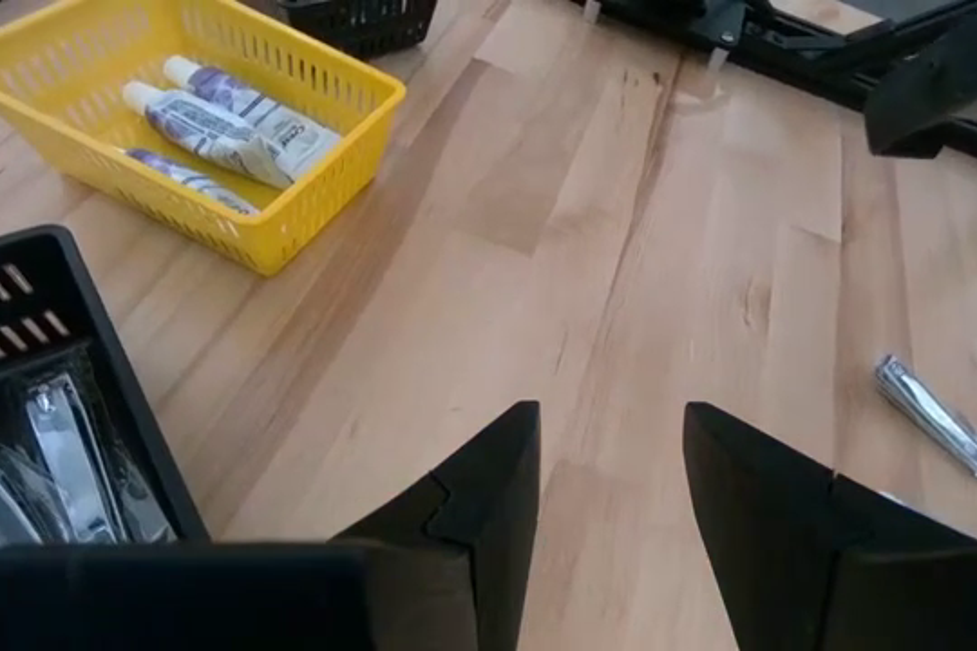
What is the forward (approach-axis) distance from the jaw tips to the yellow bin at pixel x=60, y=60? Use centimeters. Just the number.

19.8

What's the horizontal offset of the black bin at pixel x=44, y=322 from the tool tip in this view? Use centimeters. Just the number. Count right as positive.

-21.3

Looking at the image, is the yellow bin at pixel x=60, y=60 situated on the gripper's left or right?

left

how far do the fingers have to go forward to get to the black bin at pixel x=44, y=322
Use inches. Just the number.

4.6

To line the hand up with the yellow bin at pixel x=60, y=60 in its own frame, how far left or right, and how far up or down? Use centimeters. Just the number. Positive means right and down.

[-24.3, -8.1]

